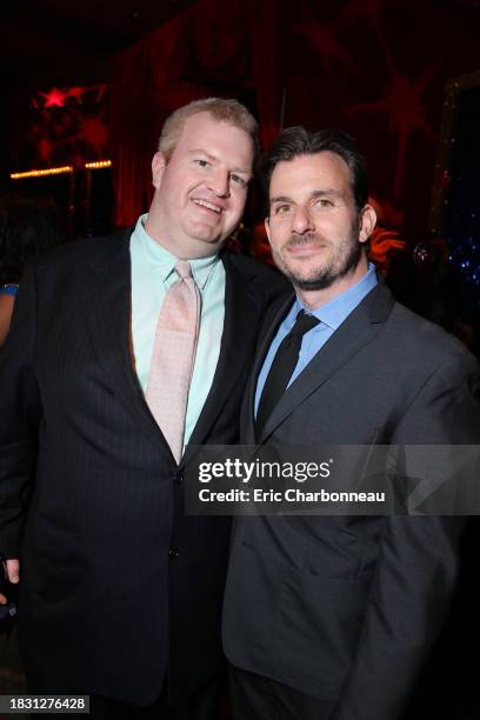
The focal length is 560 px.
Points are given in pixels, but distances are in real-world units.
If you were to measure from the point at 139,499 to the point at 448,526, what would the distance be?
69cm

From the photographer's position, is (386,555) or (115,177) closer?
(386,555)

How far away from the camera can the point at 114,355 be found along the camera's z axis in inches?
52.3

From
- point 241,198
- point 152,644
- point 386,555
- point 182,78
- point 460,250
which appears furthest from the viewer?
point 182,78

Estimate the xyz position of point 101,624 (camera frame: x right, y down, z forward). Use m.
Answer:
(-0.34, 0.64, 1.37)

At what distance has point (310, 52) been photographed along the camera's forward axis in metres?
4.74

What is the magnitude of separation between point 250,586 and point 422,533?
1.43 ft

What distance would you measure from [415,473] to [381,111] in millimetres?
3880

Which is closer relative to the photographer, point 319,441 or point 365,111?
point 319,441

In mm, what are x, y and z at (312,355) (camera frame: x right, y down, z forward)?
(172, -10, 1331)

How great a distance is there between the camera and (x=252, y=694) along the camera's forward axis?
136 centimetres

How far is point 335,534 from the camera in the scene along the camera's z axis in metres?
1.19

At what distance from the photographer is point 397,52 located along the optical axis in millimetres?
4148

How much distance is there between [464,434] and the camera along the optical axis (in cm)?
109

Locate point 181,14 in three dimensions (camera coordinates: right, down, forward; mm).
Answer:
(-569, -3375, 5477)

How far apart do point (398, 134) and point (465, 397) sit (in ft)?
12.0

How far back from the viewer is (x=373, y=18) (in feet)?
13.9

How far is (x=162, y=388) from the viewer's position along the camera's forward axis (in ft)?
4.45

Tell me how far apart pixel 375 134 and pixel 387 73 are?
0.43 meters

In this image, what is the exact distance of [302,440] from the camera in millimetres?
1215

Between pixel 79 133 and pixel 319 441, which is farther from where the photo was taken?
pixel 79 133

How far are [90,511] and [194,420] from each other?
0.33 meters

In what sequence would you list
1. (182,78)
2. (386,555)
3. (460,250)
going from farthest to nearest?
(182,78)
(460,250)
(386,555)
